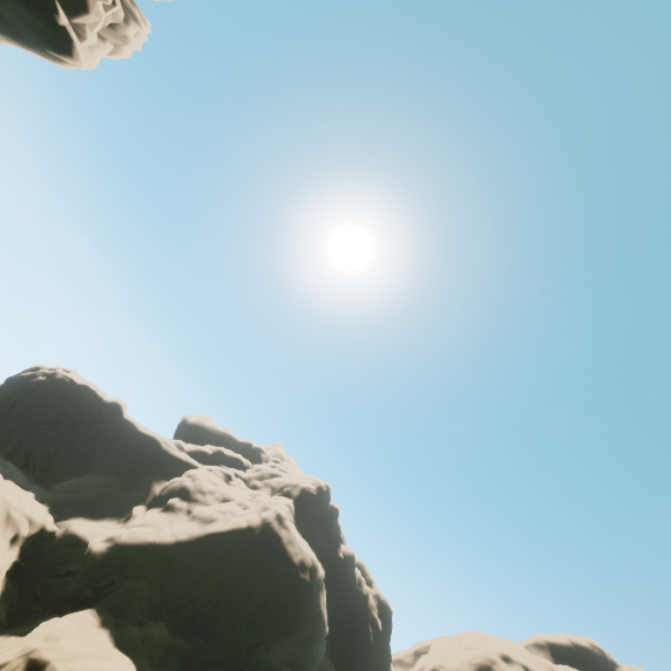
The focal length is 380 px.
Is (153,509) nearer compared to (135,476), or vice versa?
(153,509)

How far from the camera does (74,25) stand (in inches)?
732

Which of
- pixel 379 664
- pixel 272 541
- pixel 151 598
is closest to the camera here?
pixel 151 598

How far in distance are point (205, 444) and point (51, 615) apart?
35.5 m

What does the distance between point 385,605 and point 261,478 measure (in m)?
30.6

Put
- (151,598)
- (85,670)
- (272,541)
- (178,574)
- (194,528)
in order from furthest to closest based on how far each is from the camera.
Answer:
1. (272,541)
2. (194,528)
3. (178,574)
4. (151,598)
5. (85,670)

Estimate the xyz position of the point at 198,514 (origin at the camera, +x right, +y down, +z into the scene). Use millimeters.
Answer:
(-14079, 18191, 38066)

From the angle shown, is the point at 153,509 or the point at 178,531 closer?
the point at 178,531

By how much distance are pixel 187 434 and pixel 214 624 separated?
122 feet

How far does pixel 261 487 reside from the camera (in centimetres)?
5154

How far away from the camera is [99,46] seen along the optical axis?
21.4m

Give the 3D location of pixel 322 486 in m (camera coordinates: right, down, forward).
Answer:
(-2.22, 22.18, 55.64)

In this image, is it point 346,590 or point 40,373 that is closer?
point 40,373

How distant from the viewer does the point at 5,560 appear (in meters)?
24.9

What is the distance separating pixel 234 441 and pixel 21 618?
1543 inches

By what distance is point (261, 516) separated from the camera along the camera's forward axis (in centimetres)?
4049

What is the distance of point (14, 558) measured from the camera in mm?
26778

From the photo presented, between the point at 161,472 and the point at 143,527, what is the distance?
13.0 m

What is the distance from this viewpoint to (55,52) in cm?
1973

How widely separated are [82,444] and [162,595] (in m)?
23.1

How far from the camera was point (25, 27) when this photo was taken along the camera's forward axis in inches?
726

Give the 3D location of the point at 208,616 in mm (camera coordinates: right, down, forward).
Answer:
(-11120, 24221, 32395)

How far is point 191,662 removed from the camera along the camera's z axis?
29.4 meters
